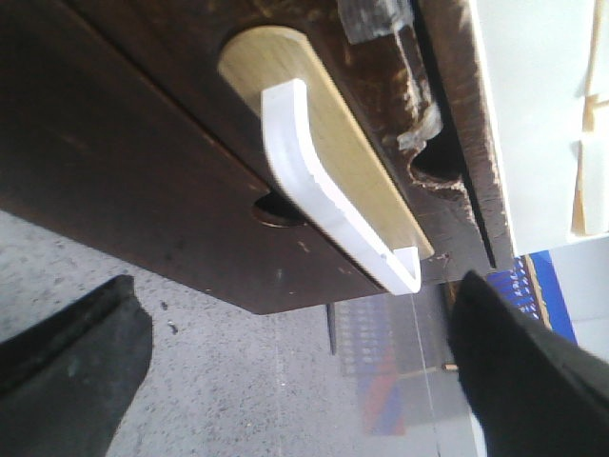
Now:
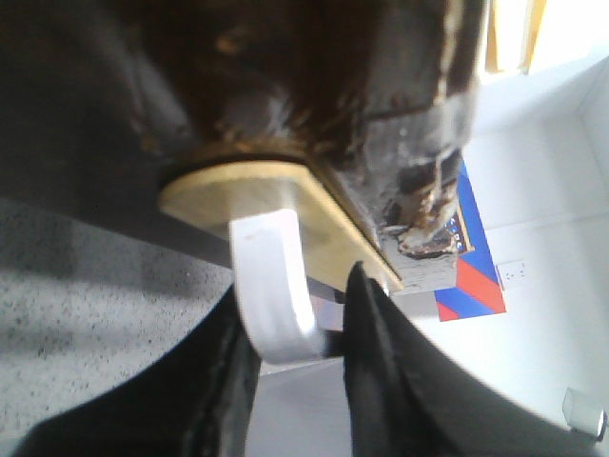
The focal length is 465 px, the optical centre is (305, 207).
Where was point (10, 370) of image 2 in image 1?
out of view
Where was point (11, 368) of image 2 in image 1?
out of view
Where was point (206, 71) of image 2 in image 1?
out of view
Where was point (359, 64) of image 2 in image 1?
out of view
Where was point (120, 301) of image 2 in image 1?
out of view
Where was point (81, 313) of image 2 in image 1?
out of view
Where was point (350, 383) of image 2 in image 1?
on the gripper
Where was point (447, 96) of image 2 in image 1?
out of view
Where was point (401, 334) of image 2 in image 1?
on the gripper
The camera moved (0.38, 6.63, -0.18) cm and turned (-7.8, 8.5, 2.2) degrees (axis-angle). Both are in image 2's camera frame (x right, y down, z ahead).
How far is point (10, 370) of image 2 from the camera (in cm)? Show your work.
Same point in image 1: out of view, so can't triangulate
Depth ≈ 20.7 cm
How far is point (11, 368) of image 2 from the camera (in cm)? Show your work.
Same point in image 1: out of view, so can't triangulate
Depth ≈ 20.8 cm
